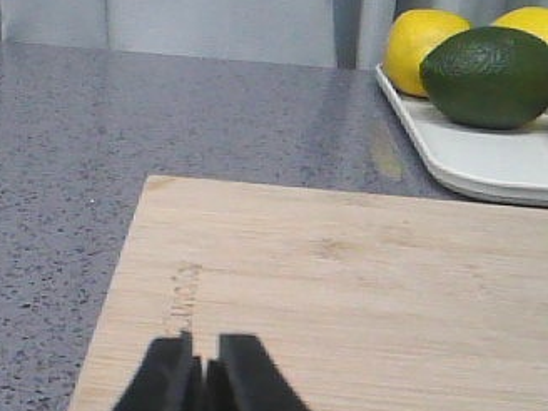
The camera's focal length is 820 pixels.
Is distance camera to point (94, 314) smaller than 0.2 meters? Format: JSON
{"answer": false}

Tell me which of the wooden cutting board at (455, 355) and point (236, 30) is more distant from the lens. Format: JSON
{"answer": "point (236, 30)"}

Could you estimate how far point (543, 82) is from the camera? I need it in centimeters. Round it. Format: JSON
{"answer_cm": 53}

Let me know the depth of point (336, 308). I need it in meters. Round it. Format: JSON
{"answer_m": 0.29}

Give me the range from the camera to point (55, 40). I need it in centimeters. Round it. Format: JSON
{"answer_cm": 67}

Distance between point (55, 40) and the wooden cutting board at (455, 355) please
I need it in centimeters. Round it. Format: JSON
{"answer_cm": 50}

